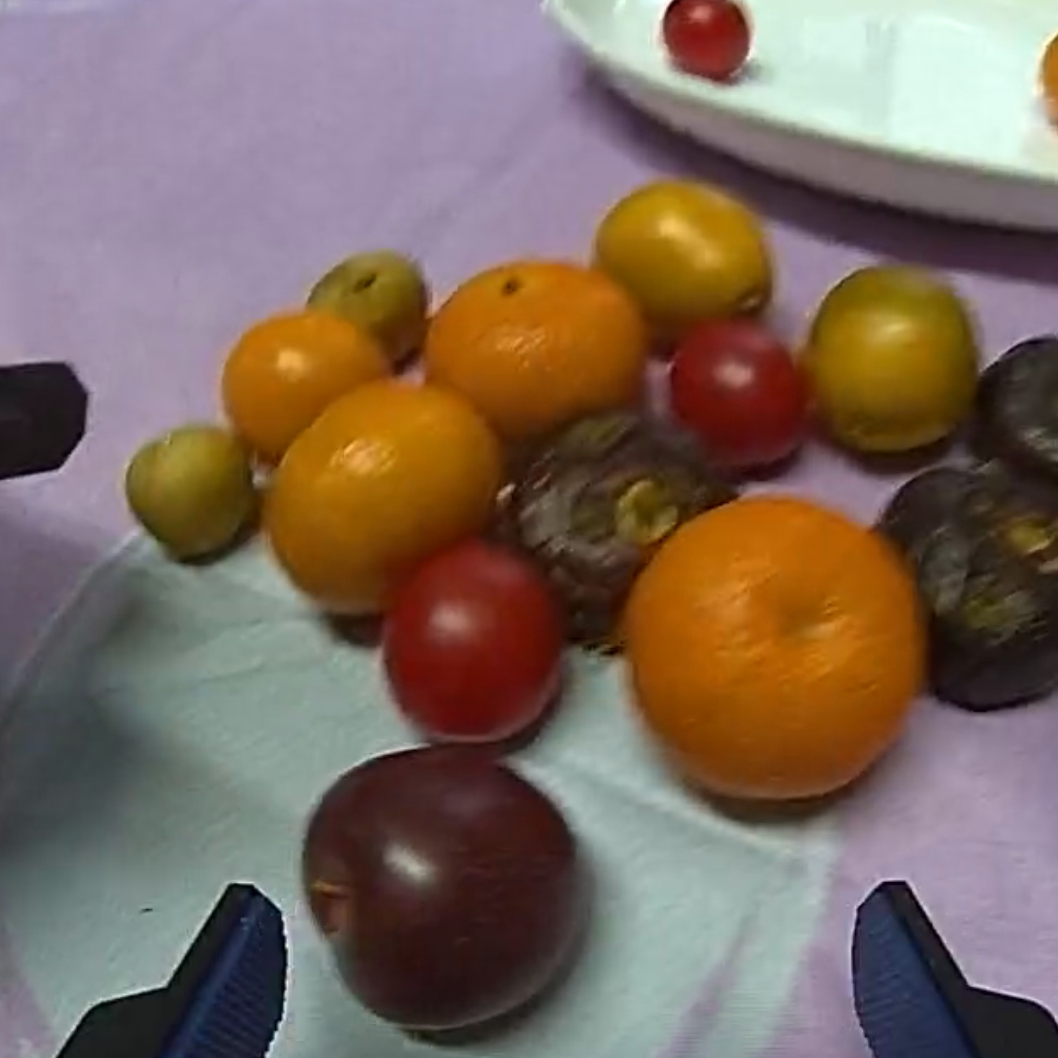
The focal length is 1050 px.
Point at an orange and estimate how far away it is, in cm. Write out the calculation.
Pixel: (779, 621)
Opposite edges: (767, 495), (781, 797)
Size in pixels = √((781 - 767)² + (797 - 495)²) = 302 px
Physical size ≈ 4.4 cm
Distance = focal length · physical size / size in pixels = 1050 · 4.4 / 302 = 15.3 cm
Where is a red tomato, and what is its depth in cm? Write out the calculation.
Pixel: (477, 629)
Opposite edges: (382, 640), (565, 640)
Size in pixels = 565 - 382 = 183 px
Physical size ≈ 2.9 cm
Distance = focal length · physical size / size in pixels = 1050 · 2.9 / 183 = 16.6 cm
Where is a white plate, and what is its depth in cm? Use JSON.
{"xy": [901, 24], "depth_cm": 33.5}
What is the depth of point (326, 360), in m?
0.20
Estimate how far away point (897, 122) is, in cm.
28.6
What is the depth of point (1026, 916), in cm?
14.9
